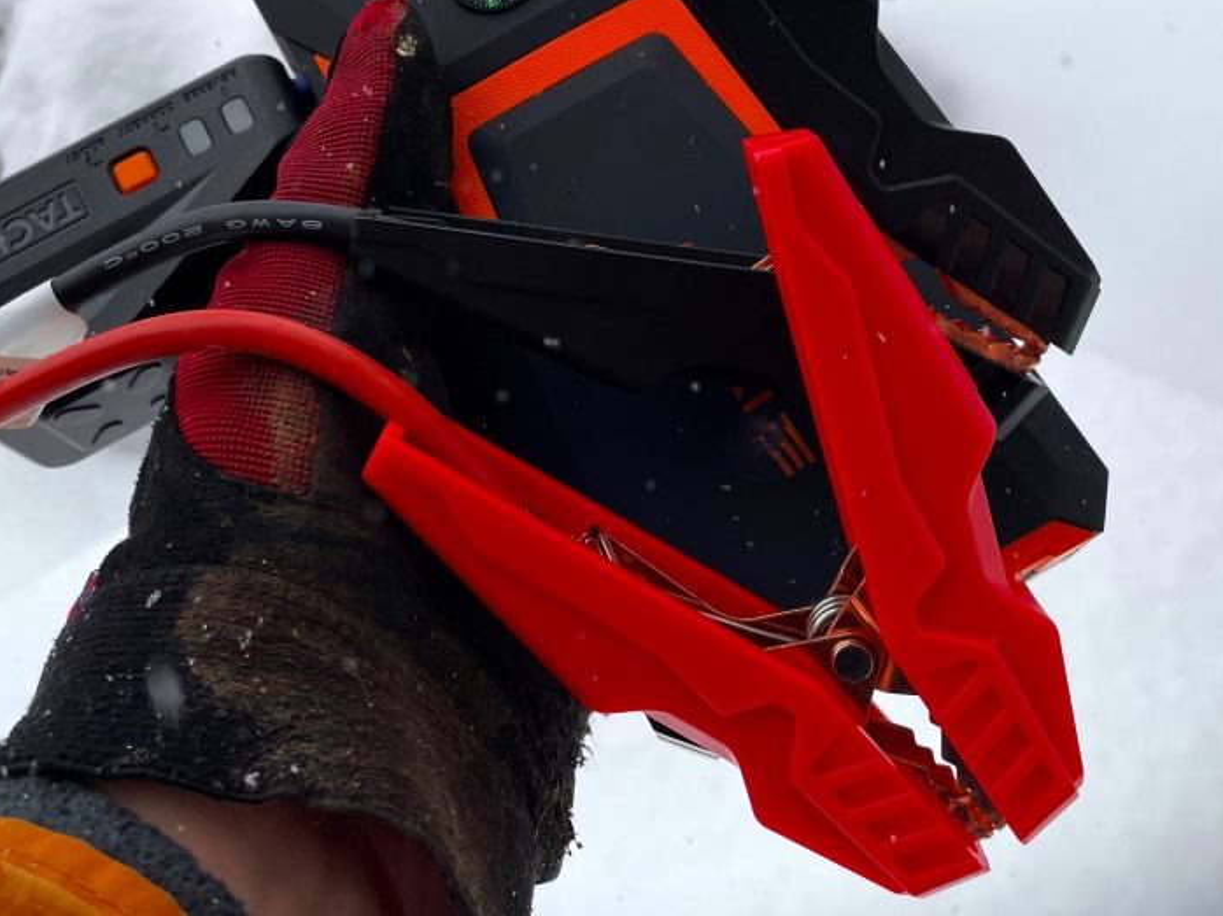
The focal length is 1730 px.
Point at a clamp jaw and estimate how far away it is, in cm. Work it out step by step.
Pixel: (827, 643)
Opposite edges: (468, 435), (1022, 838)
Size in pixels = √((1022 − 468)² + (838 − 435)²) = 685 px
Physical size ≈ 12.4 cm
Depth = focal length × physical size ÷ size in pixels = 1730 × 12.4 ÷ 685 = 31.3 cm
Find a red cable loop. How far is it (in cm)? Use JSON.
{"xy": [95, 368], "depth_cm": 31.8}
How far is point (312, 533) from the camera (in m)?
0.31
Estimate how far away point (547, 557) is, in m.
0.31
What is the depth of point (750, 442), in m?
0.37
